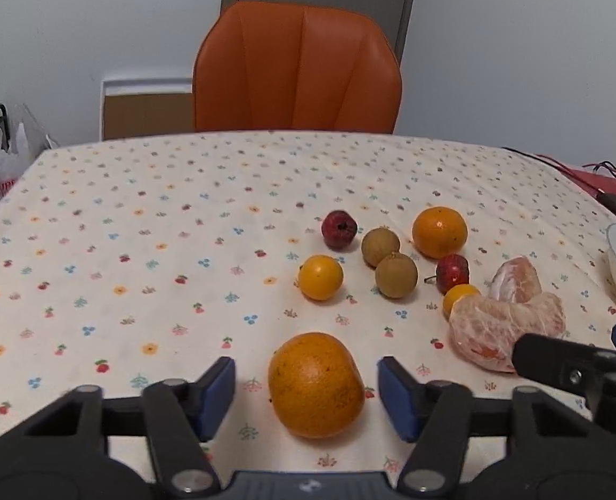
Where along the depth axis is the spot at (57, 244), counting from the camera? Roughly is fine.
9 inches
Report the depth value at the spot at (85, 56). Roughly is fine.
54 inches
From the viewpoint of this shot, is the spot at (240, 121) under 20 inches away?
Nope
